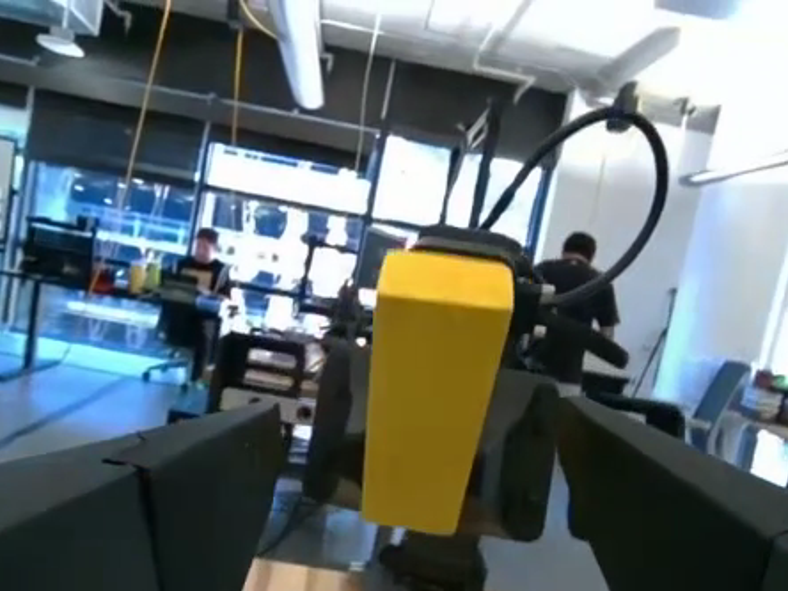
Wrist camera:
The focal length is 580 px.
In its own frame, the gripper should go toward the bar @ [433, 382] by 0.4 centimeters right and 0.6 centimeters up.
